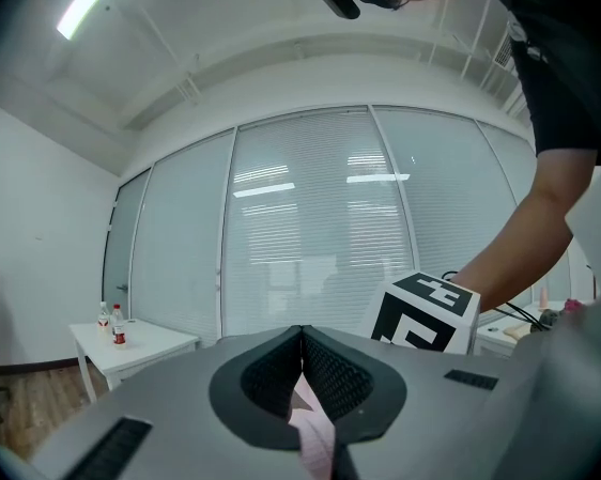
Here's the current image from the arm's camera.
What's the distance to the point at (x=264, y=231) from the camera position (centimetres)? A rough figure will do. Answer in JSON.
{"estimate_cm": 92}
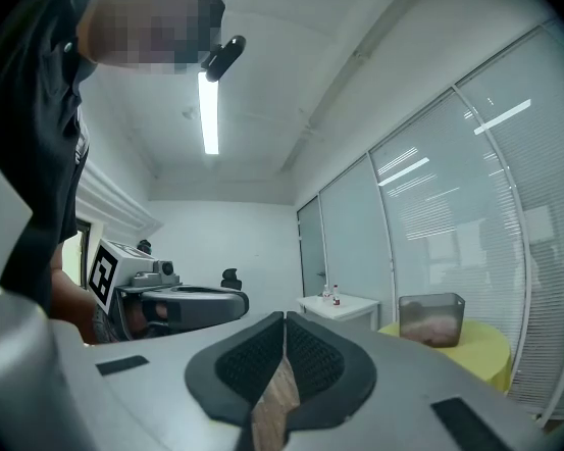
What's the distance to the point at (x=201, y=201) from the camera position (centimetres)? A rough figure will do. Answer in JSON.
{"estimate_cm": 290}
